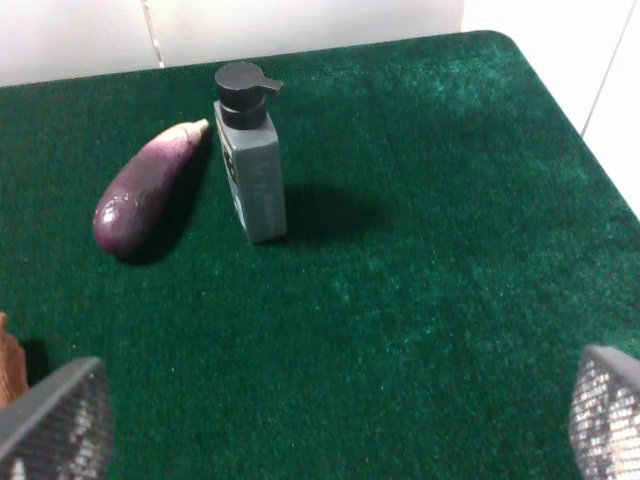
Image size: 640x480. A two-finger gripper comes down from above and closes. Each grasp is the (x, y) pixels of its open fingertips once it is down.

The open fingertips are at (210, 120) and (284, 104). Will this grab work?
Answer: Yes

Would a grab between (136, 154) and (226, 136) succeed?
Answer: No

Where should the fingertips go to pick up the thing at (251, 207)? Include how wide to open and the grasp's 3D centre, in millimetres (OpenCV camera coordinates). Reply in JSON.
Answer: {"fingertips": [[206, 121], [288, 103]], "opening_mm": 60, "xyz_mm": [-52, -90, 429]}

